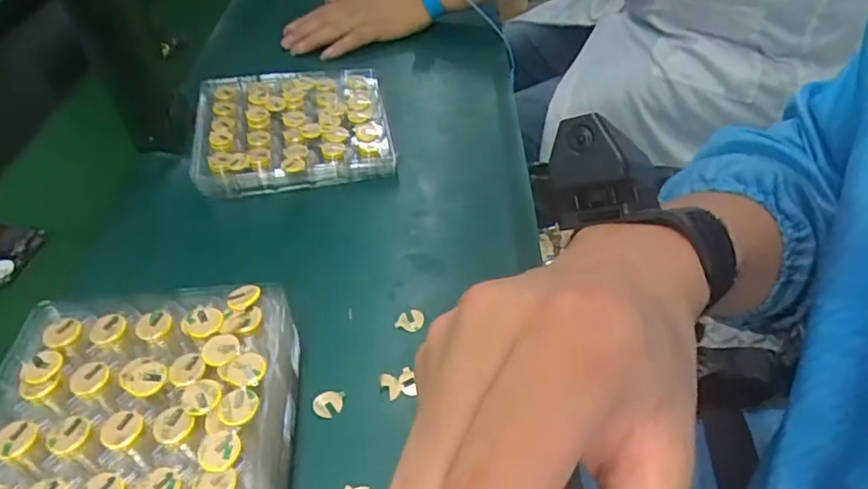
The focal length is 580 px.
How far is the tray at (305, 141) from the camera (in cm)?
54.3
